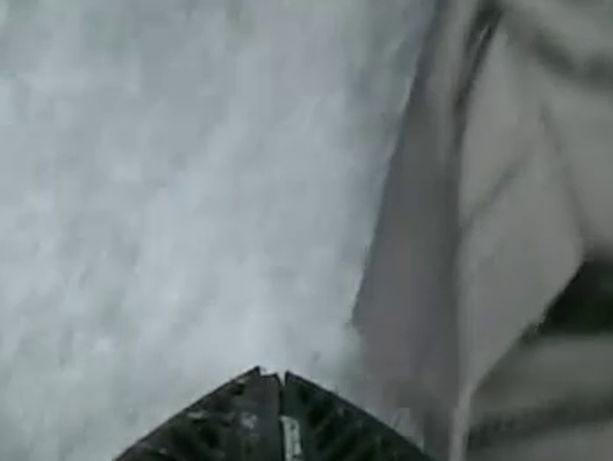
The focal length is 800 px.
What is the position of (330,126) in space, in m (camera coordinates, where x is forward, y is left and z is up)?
(0.151, -0.004, 0.019)

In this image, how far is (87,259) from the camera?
0.163m

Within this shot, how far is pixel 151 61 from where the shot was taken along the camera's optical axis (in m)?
0.148

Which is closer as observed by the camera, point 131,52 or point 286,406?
point 286,406

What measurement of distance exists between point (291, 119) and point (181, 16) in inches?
1.03

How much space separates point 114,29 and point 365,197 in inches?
2.16

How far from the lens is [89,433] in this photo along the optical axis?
18.1 cm

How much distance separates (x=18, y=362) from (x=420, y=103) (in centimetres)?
10.2

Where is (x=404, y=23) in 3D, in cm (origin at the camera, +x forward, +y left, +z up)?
(14.3, -1.7, 3.6)

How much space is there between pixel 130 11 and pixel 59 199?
1.54 inches

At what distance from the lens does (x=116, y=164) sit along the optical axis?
0.155 m

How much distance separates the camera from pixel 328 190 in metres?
0.156

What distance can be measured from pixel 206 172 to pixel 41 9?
0.040m

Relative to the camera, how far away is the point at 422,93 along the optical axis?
137 mm

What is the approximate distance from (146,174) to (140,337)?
37mm

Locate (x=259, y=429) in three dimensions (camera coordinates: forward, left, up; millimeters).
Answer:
(121, 7, -30)

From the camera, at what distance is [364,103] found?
15.0 centimetres

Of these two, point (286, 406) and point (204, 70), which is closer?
point (286, 406)

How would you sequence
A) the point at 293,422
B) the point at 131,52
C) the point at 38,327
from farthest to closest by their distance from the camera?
the point at 38,327 → the point at 131,52 → the point at 293,422

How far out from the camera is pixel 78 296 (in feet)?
0.548

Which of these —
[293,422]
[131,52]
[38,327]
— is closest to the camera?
[293,422]

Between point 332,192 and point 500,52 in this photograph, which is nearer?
point 500,52

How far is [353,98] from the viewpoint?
0.149 meters
